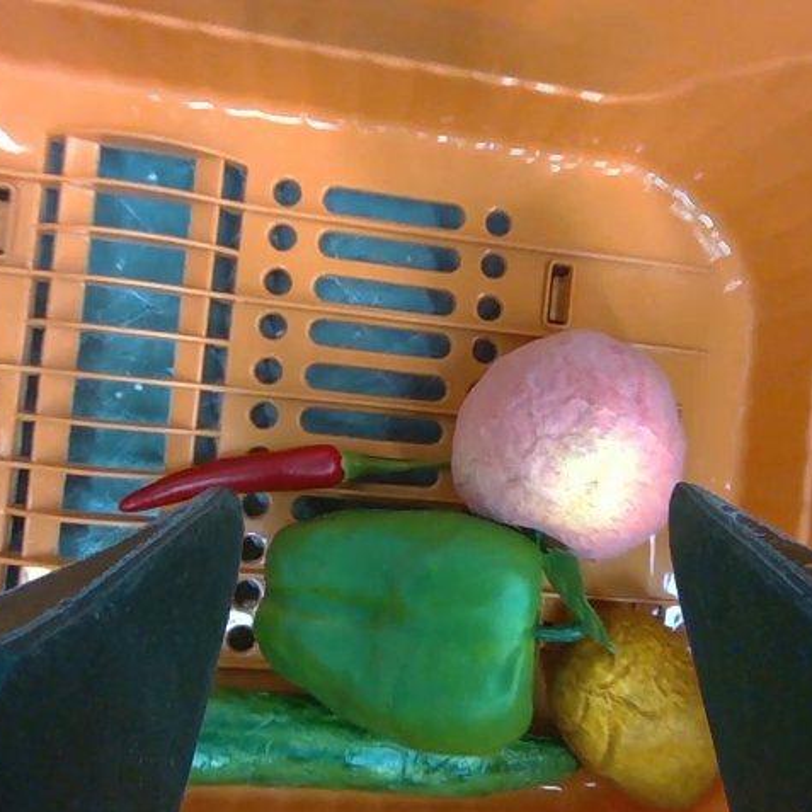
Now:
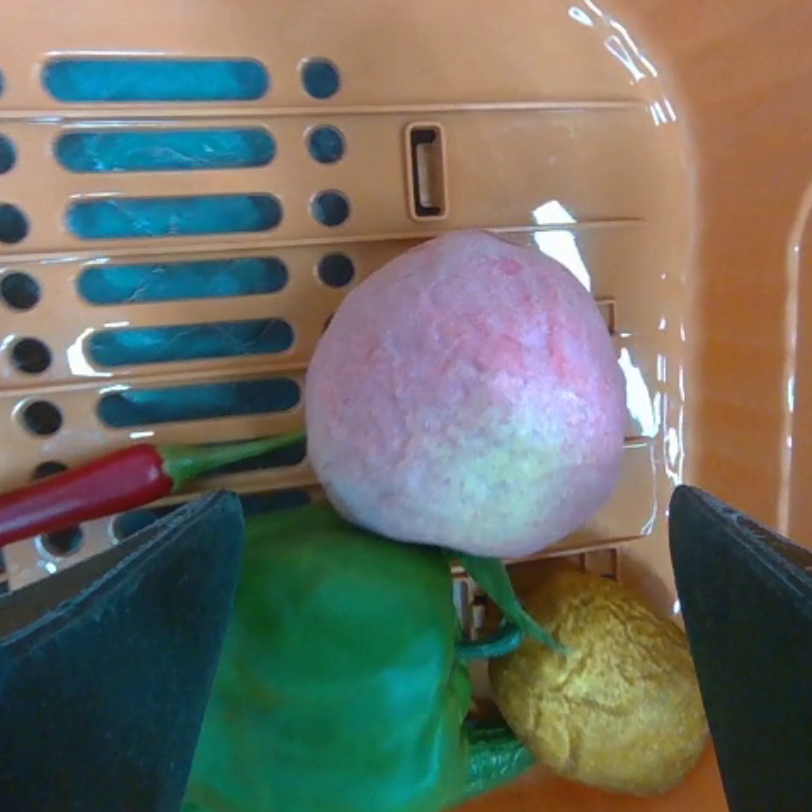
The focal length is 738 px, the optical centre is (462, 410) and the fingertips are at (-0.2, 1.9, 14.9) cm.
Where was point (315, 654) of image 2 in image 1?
[444, 584]
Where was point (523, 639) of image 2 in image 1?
[585, 633]
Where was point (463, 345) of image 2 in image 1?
[581, 387]
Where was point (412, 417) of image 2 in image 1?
[541, 428]
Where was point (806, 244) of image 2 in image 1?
out of view
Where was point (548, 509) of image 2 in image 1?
[623, 510]
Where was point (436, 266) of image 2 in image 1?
[566, 342]
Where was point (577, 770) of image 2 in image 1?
[611, 765]
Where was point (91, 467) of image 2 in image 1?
[288, 453]
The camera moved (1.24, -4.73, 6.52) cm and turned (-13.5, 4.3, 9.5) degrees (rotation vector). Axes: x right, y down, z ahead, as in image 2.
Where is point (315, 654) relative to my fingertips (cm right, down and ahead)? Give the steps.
Same point in image 1: (444, 584)
Lens distortion: small
Corrected for the turn = (444, 584) rotated by (13.5, -4.3, -9.5) degrees = (404, 413)
Parallax in y = 413 - 654 = -241 px
Pixels from centre = 413 - 410 = 3 px
Depth = (focal length * move down - pixels from centre * move ahead) / parallax = (738 * (-4.73) - 3 * 6.52) / (-241) = (-3490.74 - 19.56) / (-241) = -3510.3 / (-241) = 14.6 cm
Right of the camera = (x - centre x) * depth / focal length = (315 - 462) * 14.6 / 738 = -2.9 cm
Down from the camera = (y - centre y) * depth / focal length = (654 - 410) * 14.6 / 738 = 4.8 cm
From the fingertips = (right, down, depth) - fingertips = (-2.9, 4.8, 14.6) - (-0.2, 1.9, 14.9) = (-2.7, 2.9, -0.3) cm
If I closed now, would that point be between the fingertips? maybe
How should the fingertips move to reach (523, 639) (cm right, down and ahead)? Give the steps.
Same point in image 1: (585, 633)
Lens distortion: small
Corrected for the turn = (585, 633) rotated by (13.5, -4.3, -9.5) degrees = (544, 435)
Parallax in y = 435 - 639 = -204 px
Pixels from centre = 435 - 410 = 25 px
Depth = (focal length * move down - pixels from centre * move ahead) / parallax = (738 * (-4.73) - 25 * 6.52) / (-204) = (-3490.74 - 163) / (-204) = -3653.74 / (-204) = 17.9 cm
Right of the camera = (x - centre x) * depth / focal length = (523 - 462) * 17.9 / 738 = 1.5 cm
Down from the camera = (y - centre y) * depth / focal length = (639 - 410) * 17.9 / 738 = 5.6 cm
From the fingertips = (right, down, depth) - fingertips = (1.5, 5.6, 17.9) - (-0.2, 1.9, 14.9) = (1.7, 3.7, 3.0) cm
If I closed now, would that point be between the fingertips? no
